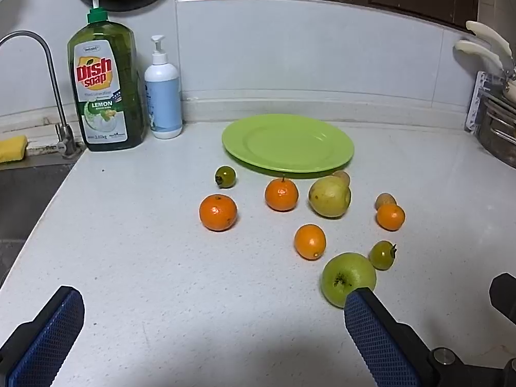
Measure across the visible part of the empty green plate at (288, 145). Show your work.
True size ≈ 22.1 cm
Edge pixels: (221, 141), (354, 149)
Apparent size = √((354 - 221)² + (149 - 141)²) = 133 px
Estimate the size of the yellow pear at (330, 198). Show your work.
True size ≈ 5.1 cm
Edge pixels: (324, 177), (337, 218)
Apparent size = √((337 - 324)² + (218 - 177)²) = 43 px
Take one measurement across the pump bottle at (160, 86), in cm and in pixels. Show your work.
True size ≈ 6.1 cm
Edge pixels: (145, 88), (180, 85)
Apparent size = √((180 - 145)² + (88 - 85)²) = 35 px
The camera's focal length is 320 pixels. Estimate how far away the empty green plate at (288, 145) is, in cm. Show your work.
Depth = focal length × true size / apparent size = 320 × 22.1 / 133 = 53.2 cm
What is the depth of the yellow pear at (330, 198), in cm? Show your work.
Depth = focal length × true size / apparent size = 320 × 5.1 / 43 = 38.0 cm
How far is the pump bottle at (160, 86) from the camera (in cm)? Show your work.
Depth = focal length × true size / apparent size = 320 × 6.1 / 35 = 55.8 cm
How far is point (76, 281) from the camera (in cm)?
30.0
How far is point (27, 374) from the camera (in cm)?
6.4
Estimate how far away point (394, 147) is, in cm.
53.3
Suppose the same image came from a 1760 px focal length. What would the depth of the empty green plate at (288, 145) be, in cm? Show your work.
Depth = focal length × true size / apparent size = 1760 × 22.1 / 133 = 292.5 cm
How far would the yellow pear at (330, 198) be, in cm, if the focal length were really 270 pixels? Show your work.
Depth = focal length × true size / apparent size = 270 × 5.1 / 43 = 32.0 cm
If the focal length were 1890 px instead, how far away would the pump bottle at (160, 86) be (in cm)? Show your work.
Depth = focal length × true size / apparent size = 1890 × 6.1 / 35 = 329.4 cm
